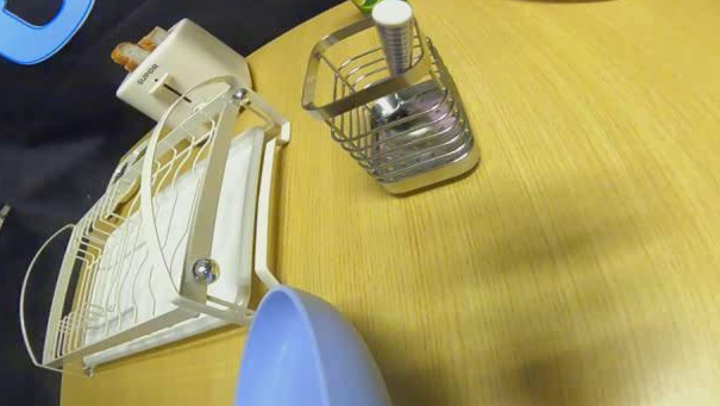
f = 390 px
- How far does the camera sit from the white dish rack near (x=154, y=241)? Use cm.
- approximately 18.9 cm
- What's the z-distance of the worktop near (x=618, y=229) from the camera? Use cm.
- approximately 16.5 cm
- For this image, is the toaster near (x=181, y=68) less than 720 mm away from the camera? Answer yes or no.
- yes
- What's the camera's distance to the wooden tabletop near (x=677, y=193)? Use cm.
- approximately 15.6 cm
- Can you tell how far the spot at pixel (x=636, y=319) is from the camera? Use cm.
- approximately 13.5 cm
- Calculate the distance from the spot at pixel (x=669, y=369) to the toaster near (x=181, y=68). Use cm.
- approximately 55.0 cm
